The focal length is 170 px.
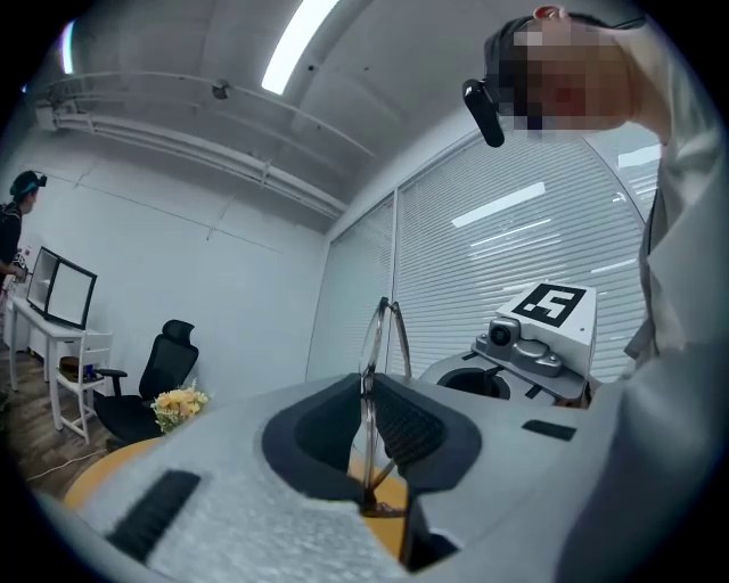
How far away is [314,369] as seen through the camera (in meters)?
1.448

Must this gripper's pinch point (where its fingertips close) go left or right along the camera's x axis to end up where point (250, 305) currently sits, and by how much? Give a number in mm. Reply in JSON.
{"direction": "left", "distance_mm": 1239}

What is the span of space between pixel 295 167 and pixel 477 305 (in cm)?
274.0

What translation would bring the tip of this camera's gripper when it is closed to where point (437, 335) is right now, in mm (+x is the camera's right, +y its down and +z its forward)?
(299, 135, 560)

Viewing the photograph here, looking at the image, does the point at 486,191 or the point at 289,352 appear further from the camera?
the point at 289,352

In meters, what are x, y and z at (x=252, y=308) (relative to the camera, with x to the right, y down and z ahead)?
(-1.208, 0.192, 1.654)

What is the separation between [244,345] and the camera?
1.534 meters

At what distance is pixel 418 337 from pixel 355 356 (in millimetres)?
468

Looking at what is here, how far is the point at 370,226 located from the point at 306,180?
156.8cm

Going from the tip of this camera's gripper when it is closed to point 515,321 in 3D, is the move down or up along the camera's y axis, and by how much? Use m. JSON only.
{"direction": "up", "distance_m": 0.027}

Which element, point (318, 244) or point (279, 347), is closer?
point (279, 347)

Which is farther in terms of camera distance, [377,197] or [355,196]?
[355,196]

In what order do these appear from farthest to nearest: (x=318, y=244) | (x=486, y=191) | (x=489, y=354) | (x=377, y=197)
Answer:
1. (x=318, y=244)
2. (x=377, y=197)
3. (x=486, y=191)
4. (x=489, y=354)

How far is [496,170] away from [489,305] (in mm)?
677

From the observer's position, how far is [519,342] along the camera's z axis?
0.355 ft

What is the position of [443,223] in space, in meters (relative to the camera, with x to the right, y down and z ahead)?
(0.410, -0.345, 0.807)

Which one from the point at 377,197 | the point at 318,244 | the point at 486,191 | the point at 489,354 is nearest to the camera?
the point at 489,354

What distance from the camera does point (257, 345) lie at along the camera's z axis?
5.283ft

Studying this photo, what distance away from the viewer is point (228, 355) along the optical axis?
142.4 cm

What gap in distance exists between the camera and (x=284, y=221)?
81.04 inches

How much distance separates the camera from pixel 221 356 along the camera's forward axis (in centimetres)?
138.2

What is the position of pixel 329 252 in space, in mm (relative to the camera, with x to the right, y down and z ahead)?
(-419, -462, 2026)

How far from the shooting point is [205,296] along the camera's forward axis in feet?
4.547

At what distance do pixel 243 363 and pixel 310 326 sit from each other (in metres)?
0.834

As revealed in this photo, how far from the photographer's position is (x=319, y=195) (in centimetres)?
177.3

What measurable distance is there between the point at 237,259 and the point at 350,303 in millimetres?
1425

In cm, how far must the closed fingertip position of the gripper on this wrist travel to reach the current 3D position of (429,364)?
65.3
